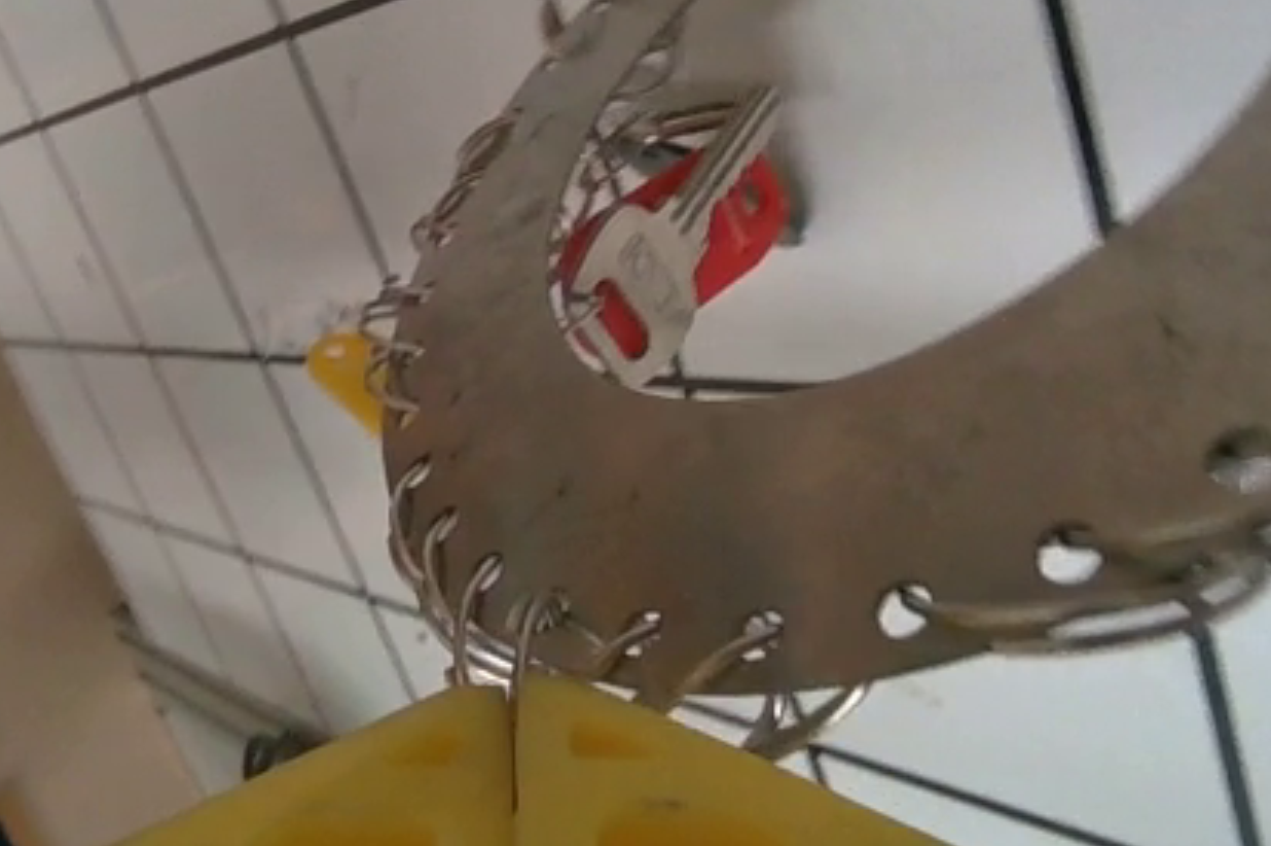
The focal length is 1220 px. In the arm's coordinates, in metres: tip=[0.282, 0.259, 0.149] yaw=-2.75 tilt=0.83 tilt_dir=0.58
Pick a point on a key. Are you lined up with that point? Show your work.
Key: pixel (711, 214)
Going straight down, the gripper lands at: (653, 630)
Offset right in the image ~ -0.061 m (as if seen from straight overhead; perspective puts the point's pixel right of the landing spot)
Offset up in the image ~ -0.021 m (as if seen from straight overhead; perspective puts the point's pixel above the landing spot)
Image right, in the arm's axes = (cos(yaw), sin(yaw)) = (cos(-2.75), sin(-2.75)) = (-0.924, -0.382)
Image up, in the arm's axes = (-sin(yaw), cos(yaw)) = (0.382, -0.924)
Move = offset right * image right + offset up * image up = -0.061 * (-0.924, -0.382) + (-0.021) * (0.382, -0.924) = (0.048, 0.043) m
Goal = tip + move = (0.282, 0.259) + (0.048, 0.043) = (0.330, 0.302) m
Length of the move = sqrt(0.048**2 + 0.043**2) = 0.064 m
Lined up (within 0.02 m)? 0.064 >= 0.02, so no
